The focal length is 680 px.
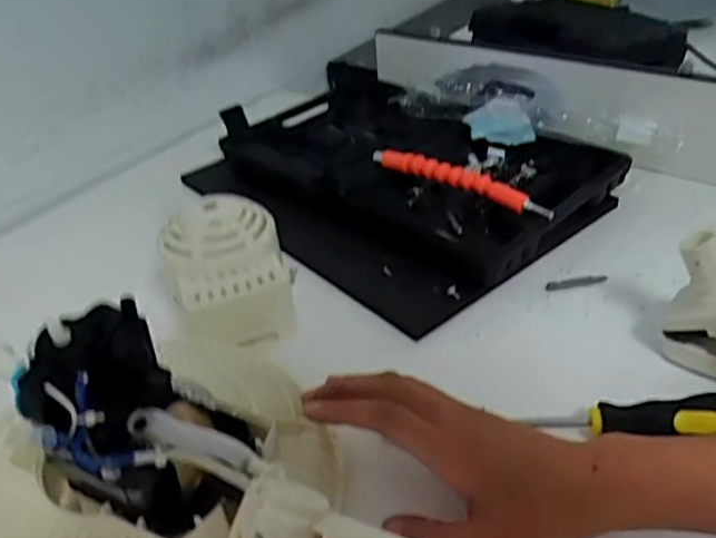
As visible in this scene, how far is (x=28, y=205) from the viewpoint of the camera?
25.36 inches

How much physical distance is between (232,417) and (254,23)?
605mm

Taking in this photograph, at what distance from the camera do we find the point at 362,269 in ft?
1.724

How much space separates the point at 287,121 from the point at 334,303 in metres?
0.265

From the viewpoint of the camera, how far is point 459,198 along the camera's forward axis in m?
0.543

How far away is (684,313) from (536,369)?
10.4cm

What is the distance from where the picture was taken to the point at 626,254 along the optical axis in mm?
530

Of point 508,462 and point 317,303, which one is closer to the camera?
point 508,462

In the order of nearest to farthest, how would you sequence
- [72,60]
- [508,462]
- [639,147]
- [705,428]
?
[508,462] → [705,428] → [639,147] → [72,60]

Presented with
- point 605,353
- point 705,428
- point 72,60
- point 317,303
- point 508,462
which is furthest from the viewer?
point 72,60

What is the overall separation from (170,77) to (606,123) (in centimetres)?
45.7

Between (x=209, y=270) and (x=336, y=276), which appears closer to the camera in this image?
(x=209, y=270)

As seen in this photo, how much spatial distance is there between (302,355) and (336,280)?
0.067 m

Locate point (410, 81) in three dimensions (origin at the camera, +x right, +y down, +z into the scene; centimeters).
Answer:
(5.8, -20.7, 75.0)

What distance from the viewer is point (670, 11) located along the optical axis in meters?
0.893

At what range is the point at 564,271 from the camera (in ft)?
1.688

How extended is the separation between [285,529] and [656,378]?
0.286 meters

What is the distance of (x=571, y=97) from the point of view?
23.69 inches

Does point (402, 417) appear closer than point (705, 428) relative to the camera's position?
Yes

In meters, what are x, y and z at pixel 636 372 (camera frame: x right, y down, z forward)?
(0.187, 0.069, 0.446)

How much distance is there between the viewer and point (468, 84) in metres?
0.644

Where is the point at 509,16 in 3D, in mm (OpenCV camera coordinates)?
(176, -294, 783)

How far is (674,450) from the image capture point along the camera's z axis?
1.119 feet
